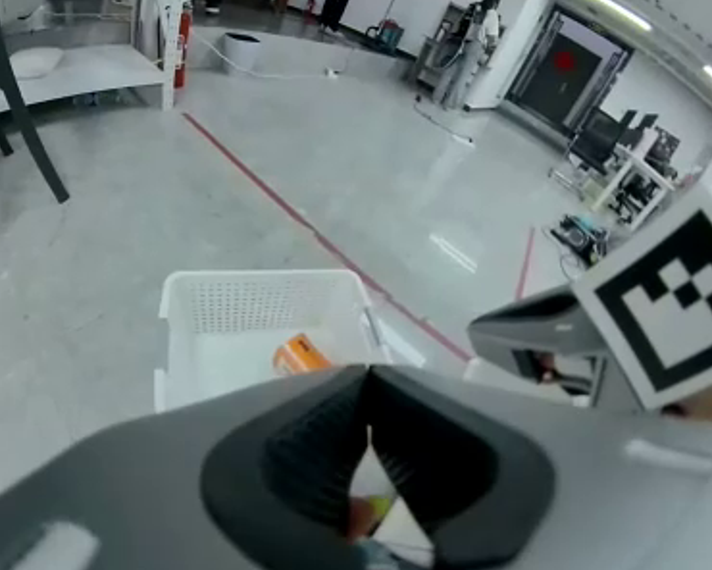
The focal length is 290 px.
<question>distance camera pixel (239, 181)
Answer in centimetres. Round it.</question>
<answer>96</answer>
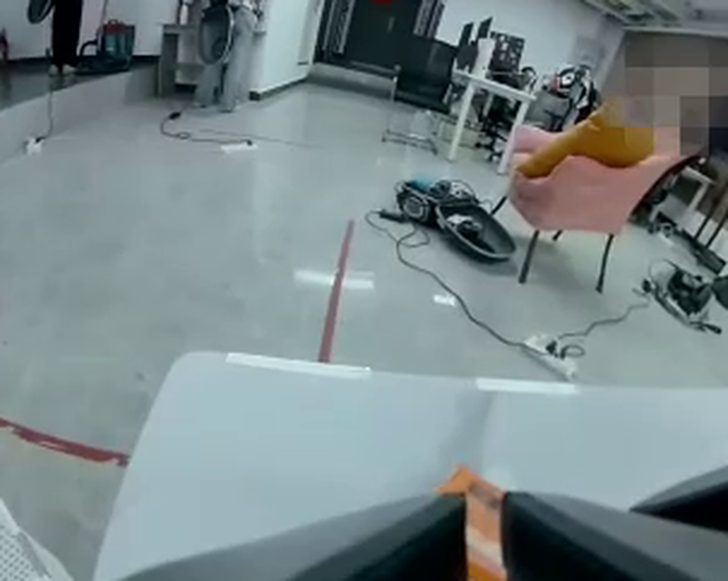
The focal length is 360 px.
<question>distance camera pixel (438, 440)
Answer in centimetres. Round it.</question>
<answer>35</answer>
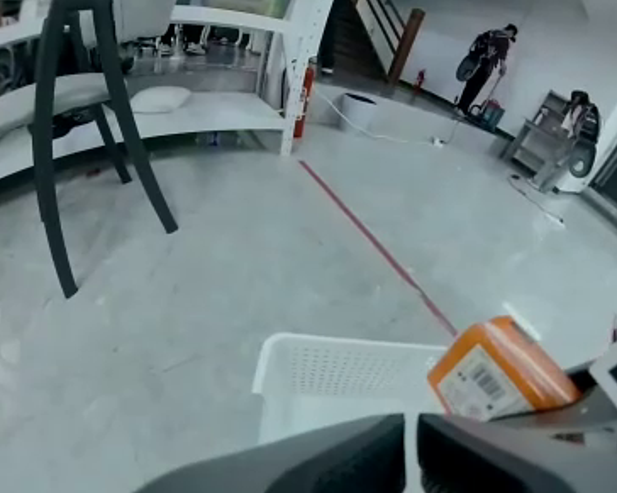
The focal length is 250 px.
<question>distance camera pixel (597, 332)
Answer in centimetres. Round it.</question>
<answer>62</answer>
